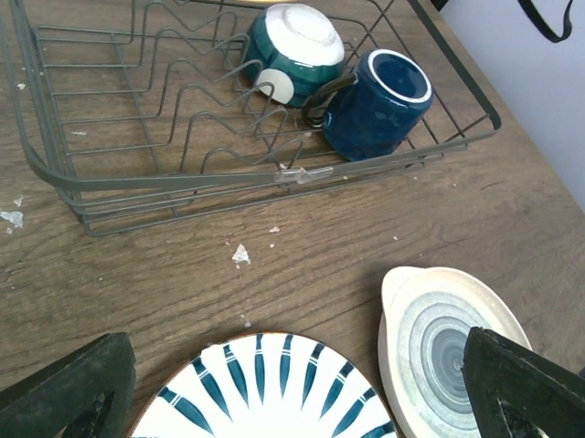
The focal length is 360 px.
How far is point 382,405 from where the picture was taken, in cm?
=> I'd say 27.7 centimetres.
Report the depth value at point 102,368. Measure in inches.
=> 3.2 inches, roughly.
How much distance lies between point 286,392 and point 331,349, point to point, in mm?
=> 47 millimetres or so.
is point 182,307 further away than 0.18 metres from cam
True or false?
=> true
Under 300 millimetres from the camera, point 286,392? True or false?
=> true
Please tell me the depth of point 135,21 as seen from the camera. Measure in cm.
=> Roughly 37.7 centimetres from the viewpoint.
